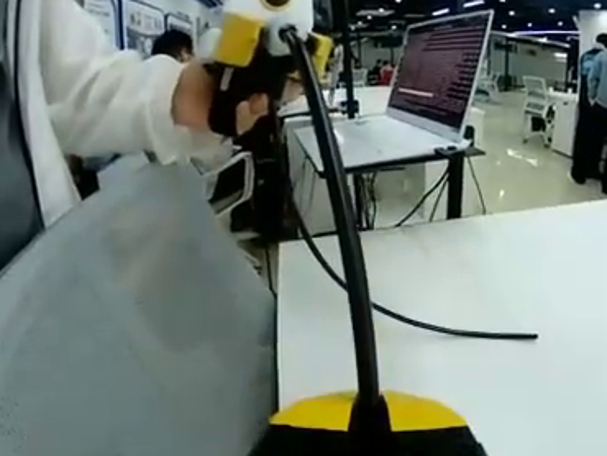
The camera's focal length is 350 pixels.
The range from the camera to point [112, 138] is 328mm.
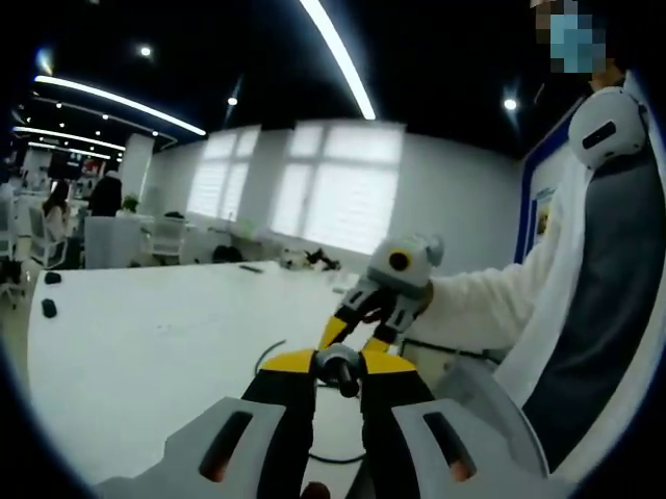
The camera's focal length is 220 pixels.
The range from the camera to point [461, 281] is 305mm.
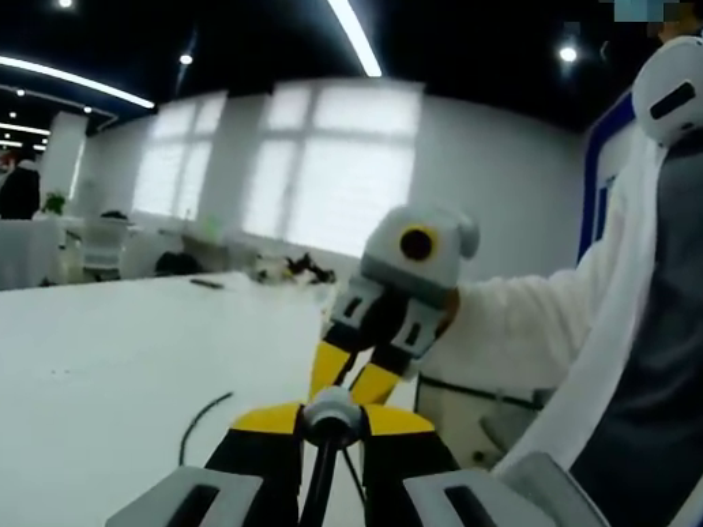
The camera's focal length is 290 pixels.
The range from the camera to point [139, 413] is 341mm.
